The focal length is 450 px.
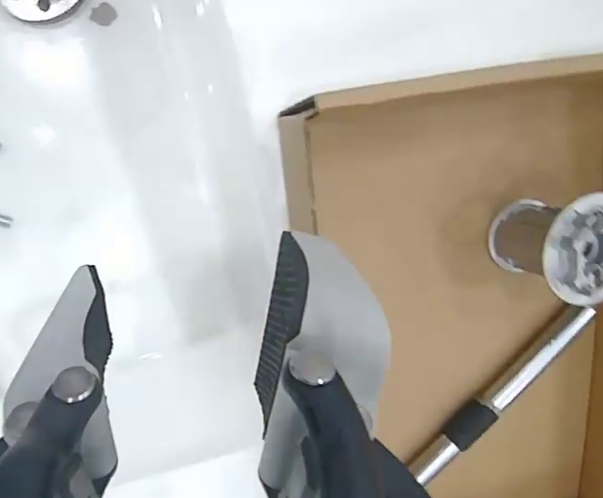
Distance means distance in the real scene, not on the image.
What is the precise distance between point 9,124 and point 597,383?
0.407m

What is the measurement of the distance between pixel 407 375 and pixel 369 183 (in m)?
0.129

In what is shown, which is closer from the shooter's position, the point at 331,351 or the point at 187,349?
the point at 331,351

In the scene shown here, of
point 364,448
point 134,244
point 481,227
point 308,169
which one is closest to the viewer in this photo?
point 364,448

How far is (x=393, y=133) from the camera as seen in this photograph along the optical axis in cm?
26.8

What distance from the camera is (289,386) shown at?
0.285 feet

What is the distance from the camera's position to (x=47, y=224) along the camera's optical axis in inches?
9.14

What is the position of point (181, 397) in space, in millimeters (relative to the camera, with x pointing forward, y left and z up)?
(279, 77, -97)

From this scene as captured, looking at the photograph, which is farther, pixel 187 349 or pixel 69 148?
pixel 187 349

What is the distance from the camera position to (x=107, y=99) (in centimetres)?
22.7

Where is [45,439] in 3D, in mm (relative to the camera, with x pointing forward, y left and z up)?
(69, 43, -33)

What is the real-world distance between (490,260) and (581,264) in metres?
0.056

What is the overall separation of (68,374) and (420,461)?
29.5 cm

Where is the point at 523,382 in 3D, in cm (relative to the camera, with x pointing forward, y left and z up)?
(32.1, -14.0, -8.7)

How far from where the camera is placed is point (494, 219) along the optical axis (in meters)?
0.298

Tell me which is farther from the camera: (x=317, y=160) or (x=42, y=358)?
(x=317, y=160)

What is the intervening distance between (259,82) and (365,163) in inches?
2.97

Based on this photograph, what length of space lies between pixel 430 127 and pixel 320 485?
238mm

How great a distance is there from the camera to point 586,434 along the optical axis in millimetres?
354

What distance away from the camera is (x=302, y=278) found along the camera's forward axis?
0.109 m

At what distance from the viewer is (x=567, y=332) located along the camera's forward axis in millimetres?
317

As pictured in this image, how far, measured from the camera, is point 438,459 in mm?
319

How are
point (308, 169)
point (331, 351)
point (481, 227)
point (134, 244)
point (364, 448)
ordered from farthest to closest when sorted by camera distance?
1. point (481, 227)
2. point (134, 244)
3. point (308, 169)
4. point (331, 351)
5. point (364, 448)
